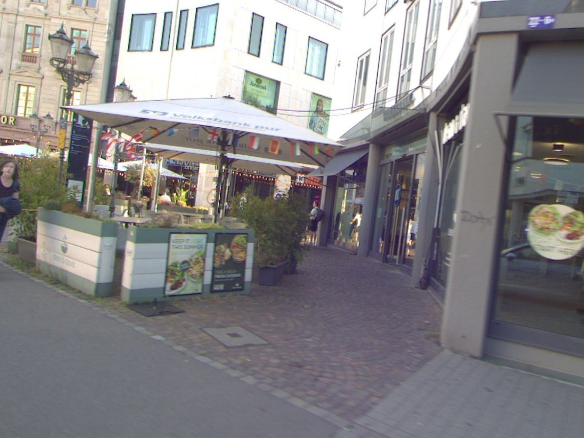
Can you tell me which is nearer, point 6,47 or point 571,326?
point 571,326

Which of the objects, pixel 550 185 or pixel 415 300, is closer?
pixel 415 300

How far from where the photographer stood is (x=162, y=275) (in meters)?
7.04

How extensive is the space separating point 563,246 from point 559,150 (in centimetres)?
174

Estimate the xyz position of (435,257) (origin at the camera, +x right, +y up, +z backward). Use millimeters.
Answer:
(3064, -793, -10493)

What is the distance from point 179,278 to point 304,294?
2.28 meters

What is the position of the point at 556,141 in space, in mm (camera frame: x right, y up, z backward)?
(3781, 1068, -6907)

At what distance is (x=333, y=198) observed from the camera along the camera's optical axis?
20.8 meters

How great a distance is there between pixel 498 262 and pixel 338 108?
1501 cm

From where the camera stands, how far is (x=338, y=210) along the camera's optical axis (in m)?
20.9

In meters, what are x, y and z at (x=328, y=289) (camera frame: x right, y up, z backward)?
(0.69, -1.25, -9.32)

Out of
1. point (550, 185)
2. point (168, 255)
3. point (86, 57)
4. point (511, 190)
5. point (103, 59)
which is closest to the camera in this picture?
point (511, 190)

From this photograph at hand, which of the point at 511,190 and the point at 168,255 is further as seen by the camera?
the point at 168,255

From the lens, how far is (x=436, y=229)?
415 inches

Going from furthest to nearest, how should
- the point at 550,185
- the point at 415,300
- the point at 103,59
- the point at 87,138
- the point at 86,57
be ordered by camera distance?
the point at 550,185
the point at 86,57
the point at 87,138
the point at 103,59
the point at 415,300

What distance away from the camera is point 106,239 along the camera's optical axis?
6.99m

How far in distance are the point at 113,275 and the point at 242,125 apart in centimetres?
306

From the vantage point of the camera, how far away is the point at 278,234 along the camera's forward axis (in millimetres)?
9173

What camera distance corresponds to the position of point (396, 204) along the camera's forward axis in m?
15.4

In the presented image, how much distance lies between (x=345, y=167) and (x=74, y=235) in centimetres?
1100

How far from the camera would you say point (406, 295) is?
31.5 ft

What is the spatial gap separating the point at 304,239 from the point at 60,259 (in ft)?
15.0

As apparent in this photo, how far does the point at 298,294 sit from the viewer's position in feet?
27.7
